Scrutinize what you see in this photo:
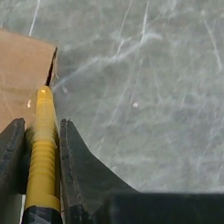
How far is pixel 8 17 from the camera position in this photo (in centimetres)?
36.7

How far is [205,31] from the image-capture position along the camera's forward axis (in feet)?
1.341

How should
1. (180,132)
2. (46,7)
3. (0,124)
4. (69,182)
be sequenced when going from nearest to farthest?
(69,182) < (0,124) < (46,7) < (180,132)

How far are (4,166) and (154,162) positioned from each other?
31.5cm

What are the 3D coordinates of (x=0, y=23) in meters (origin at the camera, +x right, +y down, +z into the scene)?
(-0.118, -0.094, 0.365)

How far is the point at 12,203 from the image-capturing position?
0.095 m

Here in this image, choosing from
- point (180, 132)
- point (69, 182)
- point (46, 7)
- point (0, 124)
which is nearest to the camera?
point (69, 182)

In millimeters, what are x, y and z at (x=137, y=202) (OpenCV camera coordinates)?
(2, 8, 35)

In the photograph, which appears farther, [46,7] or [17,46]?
[46,7]

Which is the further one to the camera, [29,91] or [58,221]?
[29,91]

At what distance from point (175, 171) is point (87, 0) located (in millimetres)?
205

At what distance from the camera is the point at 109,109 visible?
15.26 inches

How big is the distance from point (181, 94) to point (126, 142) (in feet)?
0.258

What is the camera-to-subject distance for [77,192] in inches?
3.10

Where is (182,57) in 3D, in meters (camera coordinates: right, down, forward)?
(0.075, -0.060, 0.403)

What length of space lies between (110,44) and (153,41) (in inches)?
1.86

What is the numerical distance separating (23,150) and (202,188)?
0.318 meters

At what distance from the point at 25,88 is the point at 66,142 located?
3.28 inches

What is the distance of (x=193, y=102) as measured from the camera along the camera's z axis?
405 millimetres

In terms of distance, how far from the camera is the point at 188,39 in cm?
40.5

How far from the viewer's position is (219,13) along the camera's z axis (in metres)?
0.412

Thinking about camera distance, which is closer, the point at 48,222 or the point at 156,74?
the point at 48,222

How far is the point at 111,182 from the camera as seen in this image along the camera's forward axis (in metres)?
0.087
